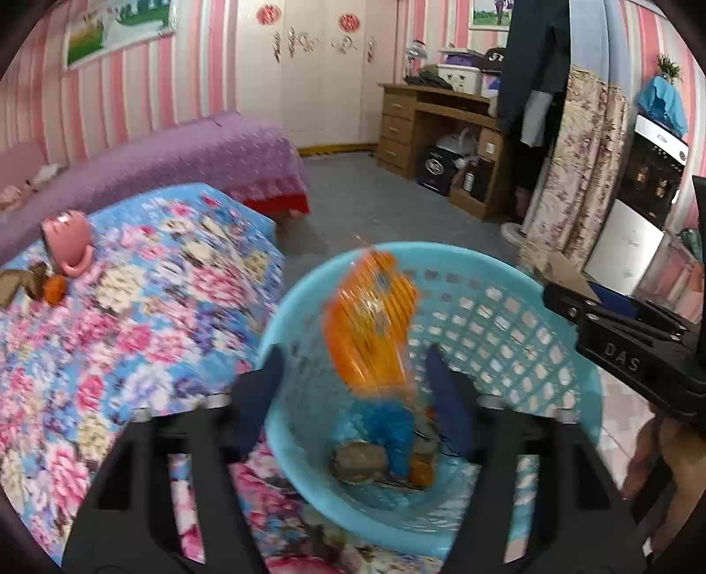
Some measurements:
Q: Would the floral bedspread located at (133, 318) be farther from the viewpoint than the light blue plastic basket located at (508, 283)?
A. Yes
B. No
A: B
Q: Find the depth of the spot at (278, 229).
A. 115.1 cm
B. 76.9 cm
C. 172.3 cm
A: A
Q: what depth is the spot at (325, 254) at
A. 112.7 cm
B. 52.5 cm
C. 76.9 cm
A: A
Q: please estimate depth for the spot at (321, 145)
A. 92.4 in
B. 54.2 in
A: A
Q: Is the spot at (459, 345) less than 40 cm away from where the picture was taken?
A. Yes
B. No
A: A
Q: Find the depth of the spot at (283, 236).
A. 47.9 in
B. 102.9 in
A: A
